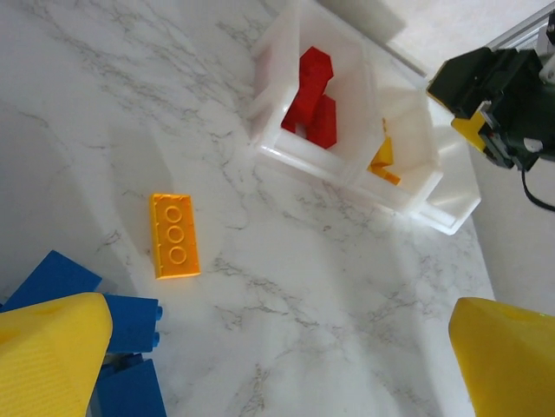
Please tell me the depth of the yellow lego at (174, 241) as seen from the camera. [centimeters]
25.5 cm.

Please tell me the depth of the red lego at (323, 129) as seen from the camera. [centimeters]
38.5 cm.

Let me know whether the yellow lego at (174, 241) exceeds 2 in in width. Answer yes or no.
No.

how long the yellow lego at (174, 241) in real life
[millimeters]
63 mm.

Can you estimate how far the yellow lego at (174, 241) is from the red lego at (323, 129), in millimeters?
215 mm.

